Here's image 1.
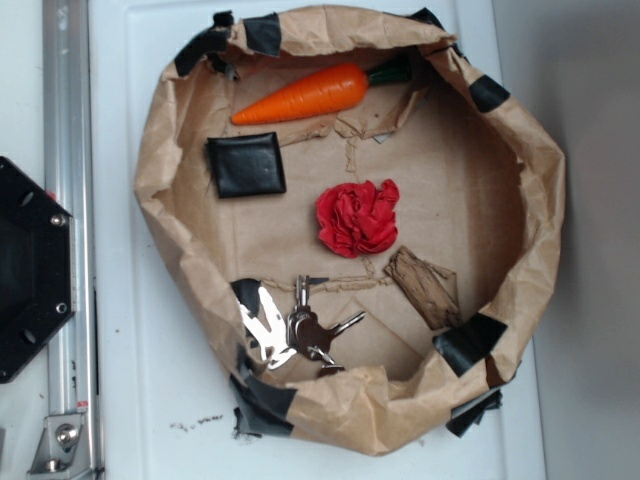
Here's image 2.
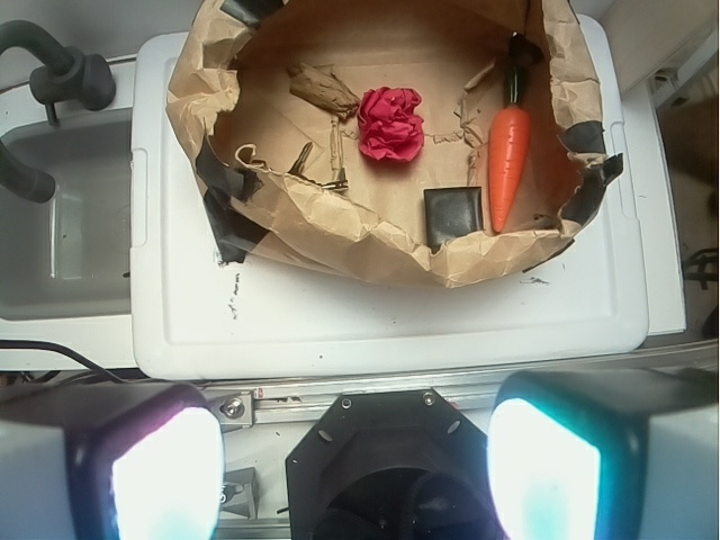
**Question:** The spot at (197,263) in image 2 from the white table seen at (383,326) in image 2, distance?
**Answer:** about 17.2 cm

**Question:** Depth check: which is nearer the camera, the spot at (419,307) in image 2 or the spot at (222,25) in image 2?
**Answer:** the spot at (222,25) in image 2

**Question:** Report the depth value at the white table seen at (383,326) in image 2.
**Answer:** about 31.6 cm

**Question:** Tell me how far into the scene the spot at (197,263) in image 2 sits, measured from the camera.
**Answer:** about 32.6 cm

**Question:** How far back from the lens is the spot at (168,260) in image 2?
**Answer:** about 32.9 cm

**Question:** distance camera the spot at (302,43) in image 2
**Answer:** about 32.0 cm

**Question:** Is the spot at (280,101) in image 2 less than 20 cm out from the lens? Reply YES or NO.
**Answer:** NO

